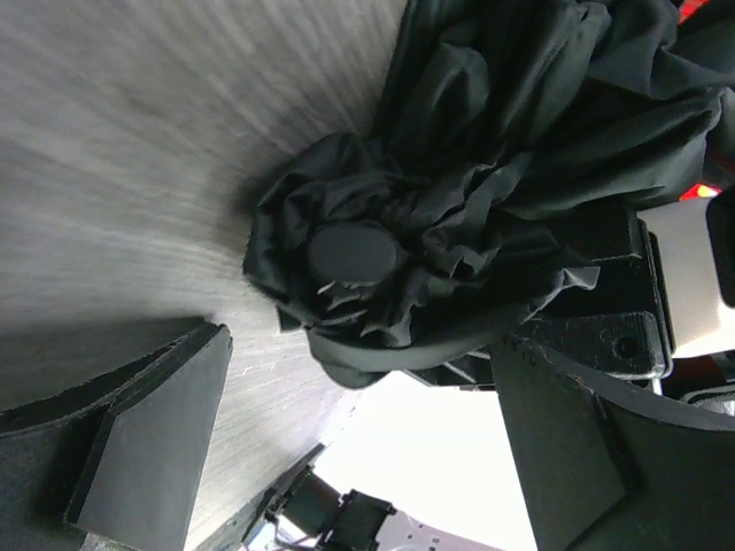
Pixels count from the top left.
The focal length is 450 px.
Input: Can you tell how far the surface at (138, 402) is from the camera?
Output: around 9.0 cm
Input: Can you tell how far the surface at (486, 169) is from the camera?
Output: around 13.3 cm
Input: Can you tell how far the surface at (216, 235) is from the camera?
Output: around 12.2 cm
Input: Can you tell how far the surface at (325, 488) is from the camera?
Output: around 55.9 cm
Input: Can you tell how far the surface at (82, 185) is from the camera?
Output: around 7.7 cm
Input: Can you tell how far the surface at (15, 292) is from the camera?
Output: around 7.7 cm
